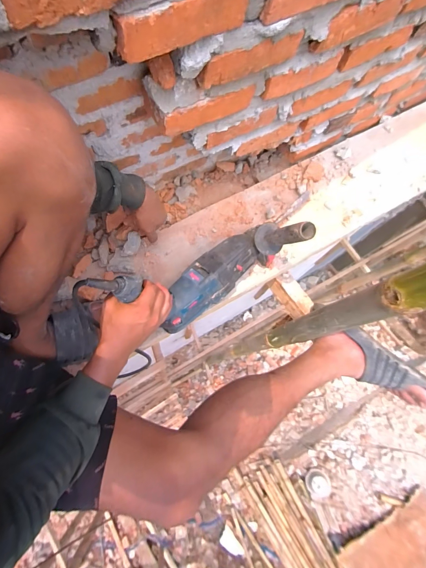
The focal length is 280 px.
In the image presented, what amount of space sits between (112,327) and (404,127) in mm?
969

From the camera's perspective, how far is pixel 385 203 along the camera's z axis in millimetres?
762

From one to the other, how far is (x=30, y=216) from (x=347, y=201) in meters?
0.731

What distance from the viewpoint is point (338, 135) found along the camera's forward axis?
80.5 centimetres

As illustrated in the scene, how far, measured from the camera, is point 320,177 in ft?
2.498

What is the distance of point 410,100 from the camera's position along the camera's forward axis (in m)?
0.864

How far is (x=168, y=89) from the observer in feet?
1.312

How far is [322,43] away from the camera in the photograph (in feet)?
1.488

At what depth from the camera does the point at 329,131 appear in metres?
0.759

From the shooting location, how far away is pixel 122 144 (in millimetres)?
535

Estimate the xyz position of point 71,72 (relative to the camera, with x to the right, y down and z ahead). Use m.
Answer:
(-0.203, -0.300, 0.376)

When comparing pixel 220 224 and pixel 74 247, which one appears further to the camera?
pixel 220 224

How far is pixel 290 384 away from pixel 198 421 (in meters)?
0.190

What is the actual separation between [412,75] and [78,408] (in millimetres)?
1024

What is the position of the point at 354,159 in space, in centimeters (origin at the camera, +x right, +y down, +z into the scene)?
(37.1, -33.3, 79.3)

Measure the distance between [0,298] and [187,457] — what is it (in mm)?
343

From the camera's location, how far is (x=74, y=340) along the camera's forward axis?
0.501 metres

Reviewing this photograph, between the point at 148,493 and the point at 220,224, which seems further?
the point at 220,224

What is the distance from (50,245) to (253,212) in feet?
1.734

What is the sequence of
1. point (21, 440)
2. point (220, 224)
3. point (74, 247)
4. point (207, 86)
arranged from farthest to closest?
point (220, 224) > point (207, 86) > point (21, 440) > point (74, 247)

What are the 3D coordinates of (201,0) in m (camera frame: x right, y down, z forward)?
(-0.015, -0.309, 0.302)

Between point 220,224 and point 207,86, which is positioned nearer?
point 207,86

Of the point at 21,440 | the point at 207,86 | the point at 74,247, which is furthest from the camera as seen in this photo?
the point at 207,86
